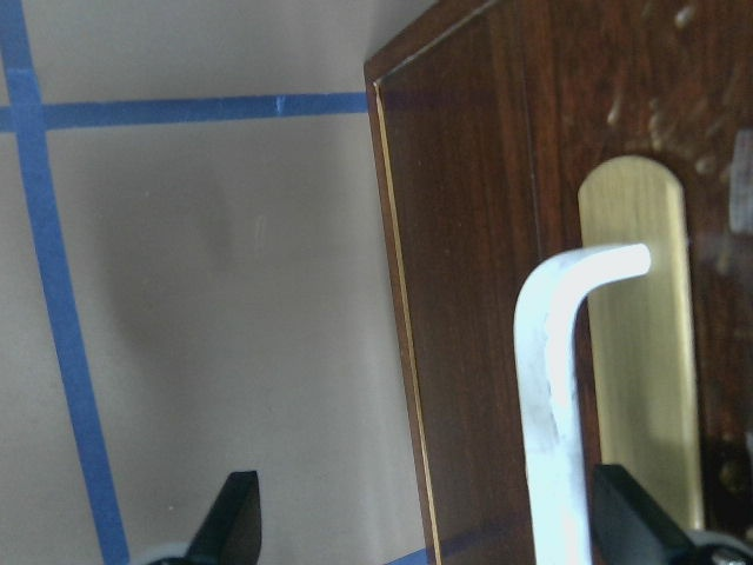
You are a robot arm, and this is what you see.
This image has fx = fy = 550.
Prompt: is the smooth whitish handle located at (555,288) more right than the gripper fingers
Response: yes

